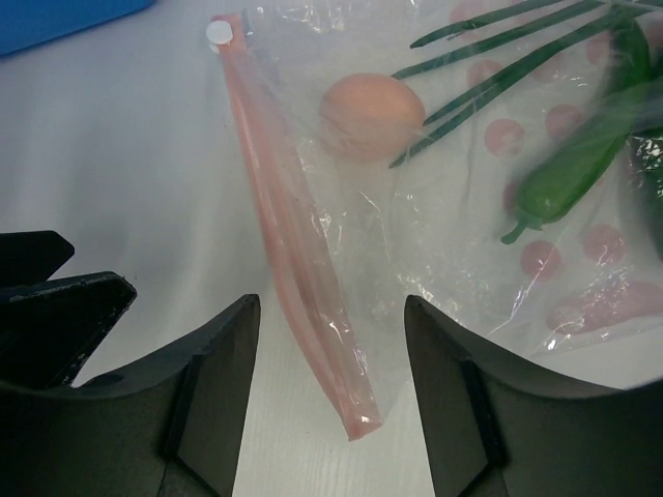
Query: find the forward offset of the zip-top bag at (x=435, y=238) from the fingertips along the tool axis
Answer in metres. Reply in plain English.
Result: The zip-top bag at (x=435, y=238): 0.083 m.
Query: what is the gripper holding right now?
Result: nothing, it's open and empty
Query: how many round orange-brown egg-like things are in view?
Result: there is one.
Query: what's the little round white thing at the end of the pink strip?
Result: the bag's zip slider
